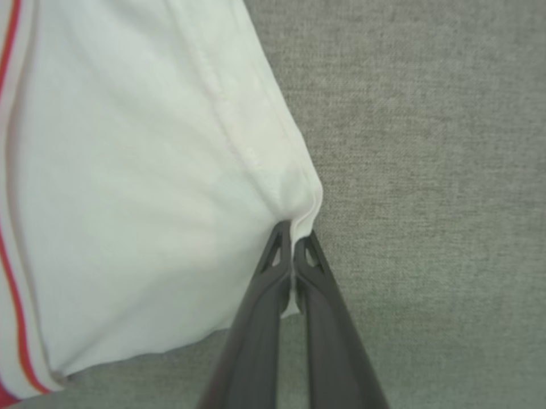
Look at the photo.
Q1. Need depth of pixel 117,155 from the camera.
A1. 9.0 centimetres

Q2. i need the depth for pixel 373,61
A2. 8.8 centimetres

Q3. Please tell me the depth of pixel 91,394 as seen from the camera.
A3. 11.0 centimetres

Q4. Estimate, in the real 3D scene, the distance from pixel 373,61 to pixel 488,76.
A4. 4.1 centimetres

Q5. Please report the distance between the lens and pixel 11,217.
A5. 9.3 centimetres

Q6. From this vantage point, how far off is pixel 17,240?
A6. 9.5 centimetres

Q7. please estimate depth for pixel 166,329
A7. 10.3 centimetres

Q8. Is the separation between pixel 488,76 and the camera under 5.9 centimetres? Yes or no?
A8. No

